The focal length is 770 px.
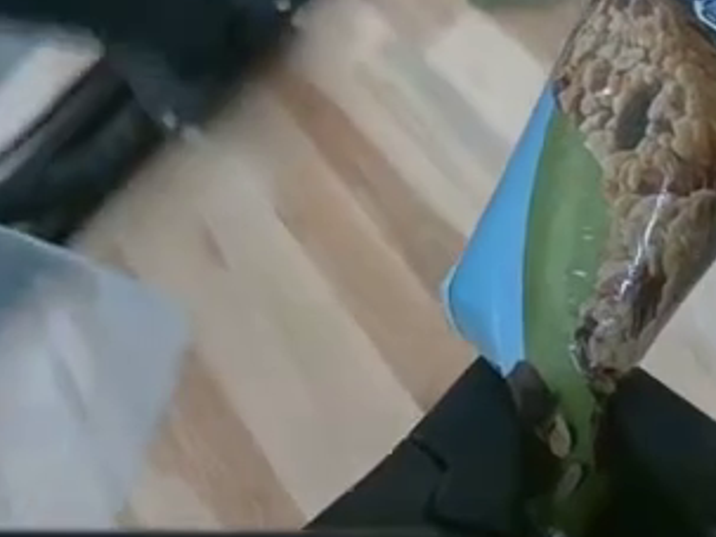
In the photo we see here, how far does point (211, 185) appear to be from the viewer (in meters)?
0.520

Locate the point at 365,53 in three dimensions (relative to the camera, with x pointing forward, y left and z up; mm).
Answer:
(488, -6, 137)

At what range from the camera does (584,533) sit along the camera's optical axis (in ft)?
0.281

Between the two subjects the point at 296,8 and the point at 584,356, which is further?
the point at 296,8

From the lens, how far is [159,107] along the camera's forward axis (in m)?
0.532

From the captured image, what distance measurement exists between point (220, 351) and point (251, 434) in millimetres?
56

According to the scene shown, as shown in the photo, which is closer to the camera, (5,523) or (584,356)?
(584,356)

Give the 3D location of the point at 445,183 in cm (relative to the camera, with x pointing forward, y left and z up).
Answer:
(43.3, -5.1, 4.8)

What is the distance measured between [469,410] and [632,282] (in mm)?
23

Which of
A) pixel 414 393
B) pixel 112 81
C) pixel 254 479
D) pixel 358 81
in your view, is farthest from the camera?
pixel 112 81

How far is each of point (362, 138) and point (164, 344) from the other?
177mm

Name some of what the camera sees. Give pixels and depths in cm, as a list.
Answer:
- granola bar [622, 166]: 8.5 cm
- wrapper [568, 391]: 8.4 cm

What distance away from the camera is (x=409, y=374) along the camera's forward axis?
41.2 centimetres

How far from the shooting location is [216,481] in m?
0.456

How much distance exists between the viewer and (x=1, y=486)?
53.2cm

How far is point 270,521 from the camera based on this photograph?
43.1 centimetres

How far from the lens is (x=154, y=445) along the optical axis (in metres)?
0.485

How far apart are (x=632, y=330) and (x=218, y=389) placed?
41.0cm
